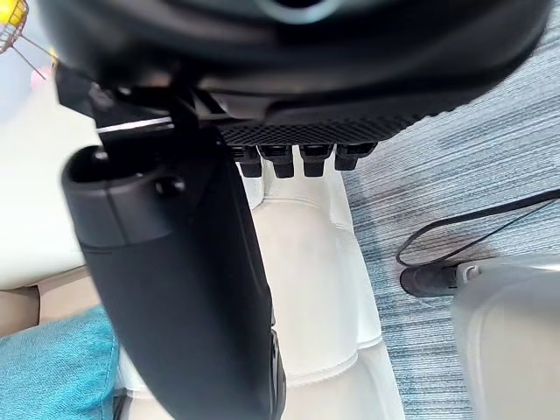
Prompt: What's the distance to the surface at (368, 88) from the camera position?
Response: I'd estimate 4.9 centimeters.

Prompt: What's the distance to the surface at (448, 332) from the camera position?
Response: I'd estimate 51.1 centimeters.

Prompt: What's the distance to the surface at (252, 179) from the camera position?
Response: I'd estimate 29.1 centimeters.

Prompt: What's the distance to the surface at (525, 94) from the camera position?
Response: I'd estimate 53.3 centimeters.

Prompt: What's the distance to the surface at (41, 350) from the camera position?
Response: I'd estimate 28.4 centimeters.

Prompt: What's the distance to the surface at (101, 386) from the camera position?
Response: I'd estimate 30.2 centimeters.

